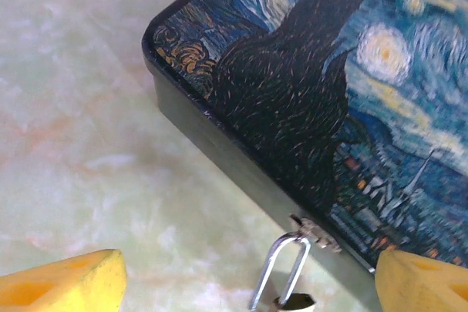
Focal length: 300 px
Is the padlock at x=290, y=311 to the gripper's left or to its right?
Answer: Hmm, right.
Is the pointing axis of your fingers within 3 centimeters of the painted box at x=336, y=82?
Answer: nope
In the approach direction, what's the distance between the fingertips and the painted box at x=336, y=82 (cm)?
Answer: Approx. 7.7 centimeters.
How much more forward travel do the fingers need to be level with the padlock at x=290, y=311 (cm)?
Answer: Still 4.3 centimeters.
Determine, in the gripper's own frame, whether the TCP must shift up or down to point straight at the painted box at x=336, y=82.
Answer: It's up.
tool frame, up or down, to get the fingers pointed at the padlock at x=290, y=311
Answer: You'd move down.
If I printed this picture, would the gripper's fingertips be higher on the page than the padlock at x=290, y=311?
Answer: Yep.
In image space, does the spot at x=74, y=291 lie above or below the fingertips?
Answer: The spot at x=74, y=291 appears below the fingertips in the image.
